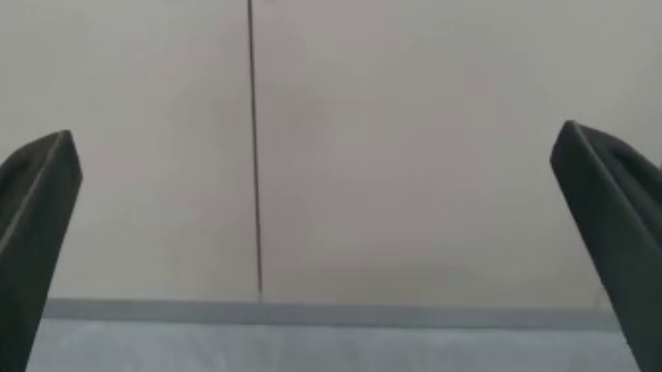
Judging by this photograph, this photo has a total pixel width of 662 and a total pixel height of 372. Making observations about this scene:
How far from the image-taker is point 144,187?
1.993ft

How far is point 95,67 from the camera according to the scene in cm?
51.7

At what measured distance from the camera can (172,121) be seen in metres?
0.558

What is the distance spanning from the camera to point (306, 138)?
0.584m

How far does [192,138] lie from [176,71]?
0.070 m

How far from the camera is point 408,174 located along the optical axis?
623 millimetres

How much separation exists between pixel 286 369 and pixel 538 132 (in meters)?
0.405

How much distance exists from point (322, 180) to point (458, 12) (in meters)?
0.200

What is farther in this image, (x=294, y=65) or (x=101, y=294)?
(x=101, y=294)

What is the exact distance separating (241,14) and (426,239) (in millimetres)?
315

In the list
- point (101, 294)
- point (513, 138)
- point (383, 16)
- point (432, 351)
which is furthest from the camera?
point (432, 351)

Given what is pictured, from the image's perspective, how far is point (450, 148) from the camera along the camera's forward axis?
60.5 centimetres

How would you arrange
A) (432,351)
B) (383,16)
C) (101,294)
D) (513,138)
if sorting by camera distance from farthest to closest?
(432,351) → (101,294) → (513,138) → (383,16)

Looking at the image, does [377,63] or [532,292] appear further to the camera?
[532,292]

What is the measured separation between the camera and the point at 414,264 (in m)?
0.711

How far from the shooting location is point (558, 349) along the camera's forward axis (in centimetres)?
84.5

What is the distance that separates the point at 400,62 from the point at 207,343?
1.465ft

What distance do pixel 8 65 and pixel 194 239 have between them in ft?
0.815

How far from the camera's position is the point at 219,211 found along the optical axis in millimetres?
635

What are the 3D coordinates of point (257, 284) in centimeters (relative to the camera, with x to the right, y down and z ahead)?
(-8.3, 10.9, 71.2)

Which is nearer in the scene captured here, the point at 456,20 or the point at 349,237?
the point at 456,20

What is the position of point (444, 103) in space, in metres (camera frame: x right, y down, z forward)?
(0.097, -0.072, 0.570)

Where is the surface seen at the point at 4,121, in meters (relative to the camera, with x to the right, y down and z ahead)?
(-0.289, -0.058, 0.543)
